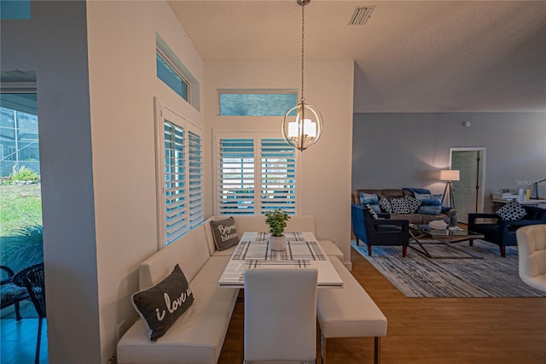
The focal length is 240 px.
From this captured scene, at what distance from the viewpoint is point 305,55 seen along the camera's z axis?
136 inches

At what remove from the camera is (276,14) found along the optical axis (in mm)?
2533

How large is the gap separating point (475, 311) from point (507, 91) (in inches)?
180

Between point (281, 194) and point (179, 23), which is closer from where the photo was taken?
point (179, 23)

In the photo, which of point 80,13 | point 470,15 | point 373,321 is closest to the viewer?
point 80,13

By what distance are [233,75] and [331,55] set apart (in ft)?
4.70

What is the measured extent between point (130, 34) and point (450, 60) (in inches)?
159

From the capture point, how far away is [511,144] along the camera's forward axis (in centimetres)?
655

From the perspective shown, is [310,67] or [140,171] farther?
[310,67]

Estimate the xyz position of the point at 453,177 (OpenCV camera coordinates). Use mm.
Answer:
(4516, -117, 6125)

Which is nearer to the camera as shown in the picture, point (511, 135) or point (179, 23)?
point (179, 23)

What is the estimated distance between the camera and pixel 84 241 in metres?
1.38

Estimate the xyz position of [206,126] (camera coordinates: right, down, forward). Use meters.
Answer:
(-1.01, -0.83, 3.69)

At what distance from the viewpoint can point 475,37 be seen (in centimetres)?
292

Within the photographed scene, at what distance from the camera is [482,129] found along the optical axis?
6566 millimetres

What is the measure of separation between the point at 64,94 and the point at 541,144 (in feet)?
32.1

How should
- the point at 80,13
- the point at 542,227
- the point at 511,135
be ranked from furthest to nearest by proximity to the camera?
1. the point at 511,135
2. the point at 542,227
3. the point at 80,13

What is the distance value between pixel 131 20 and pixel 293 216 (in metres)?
2.69

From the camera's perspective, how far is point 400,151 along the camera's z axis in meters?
6.58

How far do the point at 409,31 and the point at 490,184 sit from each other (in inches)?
235

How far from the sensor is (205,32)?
2871 millimetres

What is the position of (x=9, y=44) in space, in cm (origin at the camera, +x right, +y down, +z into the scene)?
(-142, -75, 132)

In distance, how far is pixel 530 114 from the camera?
21.4 ft
